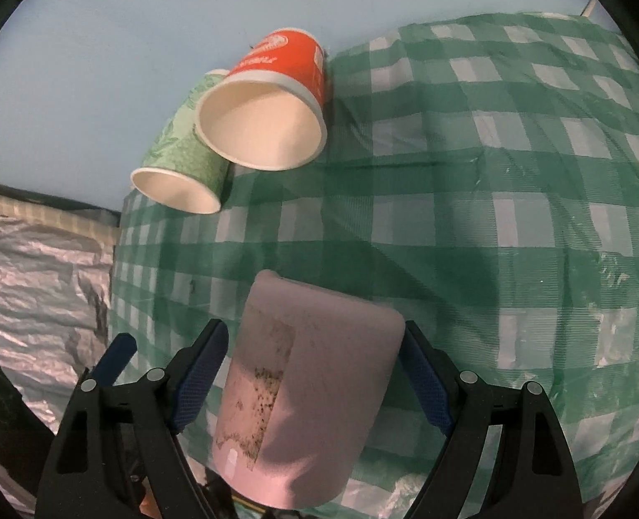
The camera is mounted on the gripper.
Input: please estimate depth for pixel [412, 175]
Output: 13.5 centimetres.
Input: Please compute the straight-line distance between pixel [440, 278] and pixel [453, 210].
Output: 3.7 centimetres.
Input: How far off is pixel [440, 278] from whoever took this picture?
Output: 11.9 centimetres.
Input: Depth check: is pixel [288, 116] in front of pixel [453, 210] from the camera's point of view? Return a boolean.
Output: False
Input: Guess how far pixel [452, 123] is from the lens.
Output: 12.5 centimetres.
Input: From this vantage point, how far off is pixel [505, 240]?
Output: 10.4 centimetres.
Input: Depth reading at pixel [509, 187]?
Output: 10.5 centimetres.
